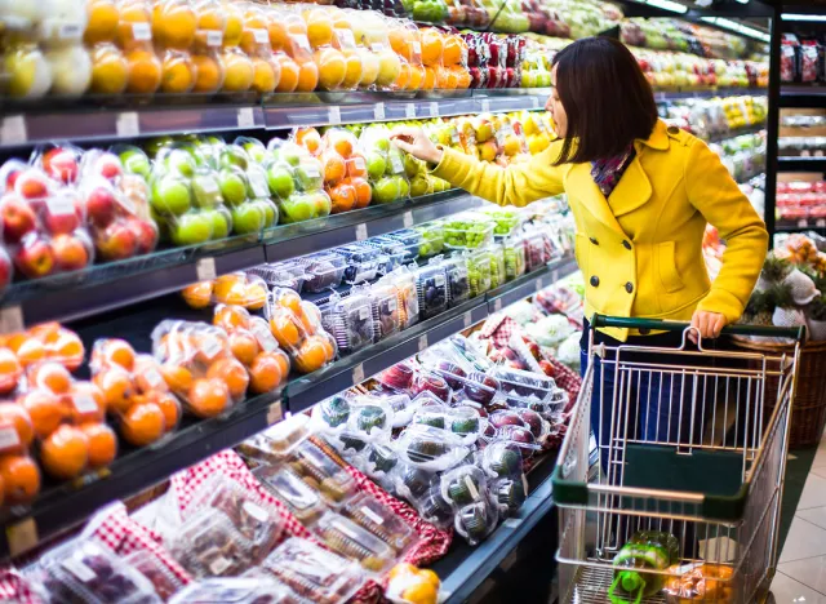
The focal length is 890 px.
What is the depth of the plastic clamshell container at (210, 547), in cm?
216.2
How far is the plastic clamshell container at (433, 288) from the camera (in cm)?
323.8
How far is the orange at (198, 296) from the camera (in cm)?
253.5
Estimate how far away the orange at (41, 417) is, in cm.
173.8
